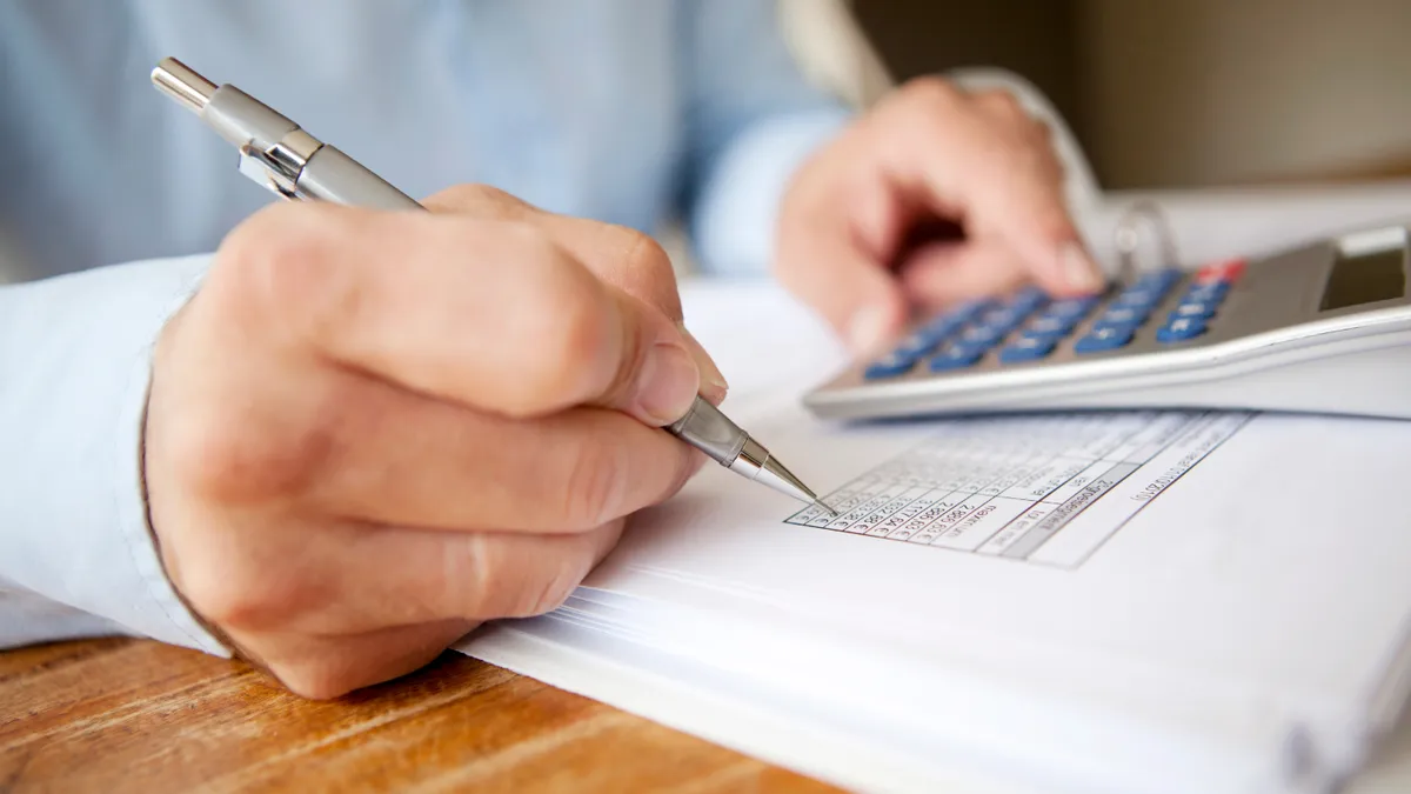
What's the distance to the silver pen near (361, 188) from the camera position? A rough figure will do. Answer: around 21 cm
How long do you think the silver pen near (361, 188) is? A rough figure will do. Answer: around 13 cm
